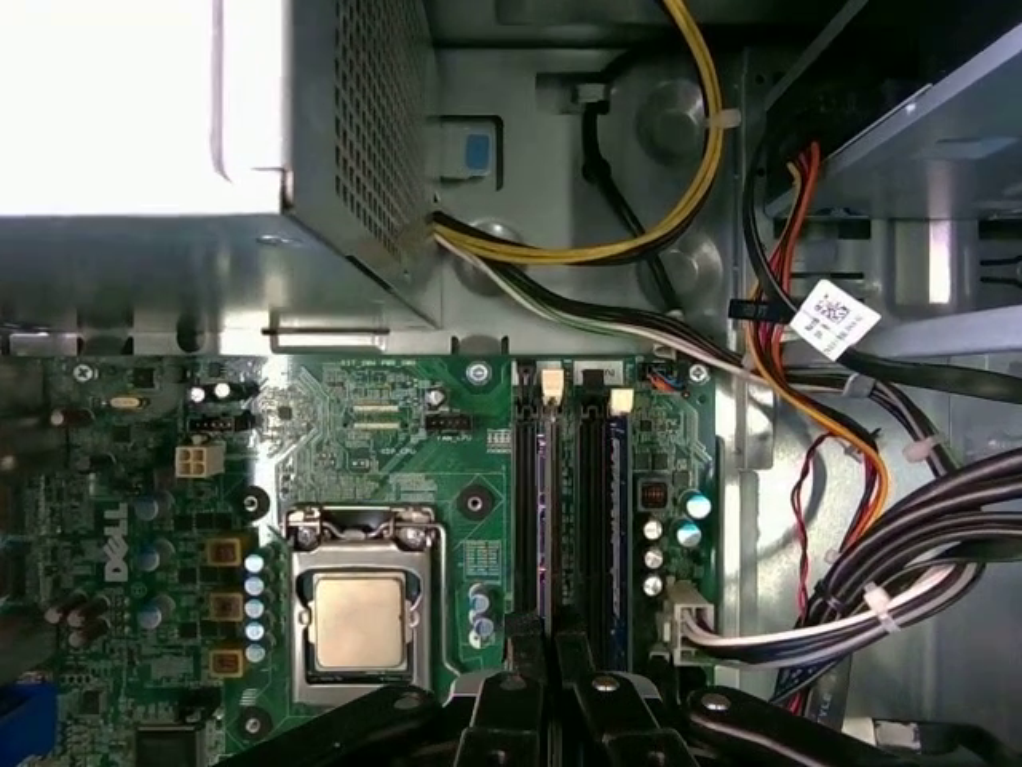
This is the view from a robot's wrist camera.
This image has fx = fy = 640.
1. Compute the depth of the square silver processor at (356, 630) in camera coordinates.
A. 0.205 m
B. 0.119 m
A
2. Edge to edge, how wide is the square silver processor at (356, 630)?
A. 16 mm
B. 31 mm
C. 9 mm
B
